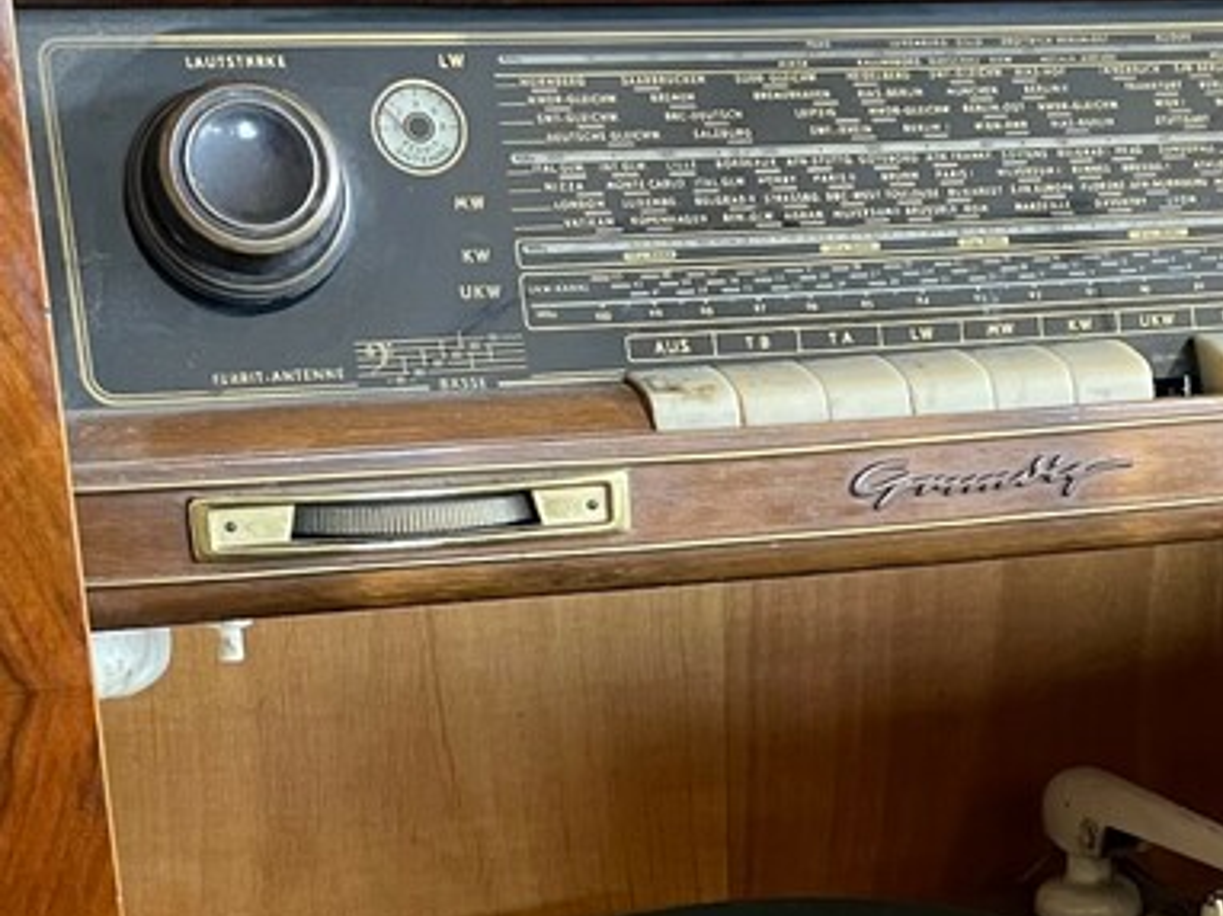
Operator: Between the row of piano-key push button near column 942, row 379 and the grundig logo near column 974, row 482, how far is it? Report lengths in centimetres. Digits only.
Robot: 3.3
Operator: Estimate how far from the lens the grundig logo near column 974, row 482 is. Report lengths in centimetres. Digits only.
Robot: 117.7
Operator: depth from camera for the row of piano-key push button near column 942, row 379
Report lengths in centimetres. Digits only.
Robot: 118.5
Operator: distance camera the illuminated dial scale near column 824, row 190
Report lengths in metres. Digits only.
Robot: 1.212
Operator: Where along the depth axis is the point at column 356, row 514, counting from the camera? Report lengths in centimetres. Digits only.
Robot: 111.7
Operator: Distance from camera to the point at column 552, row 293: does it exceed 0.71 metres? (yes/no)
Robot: Yes.
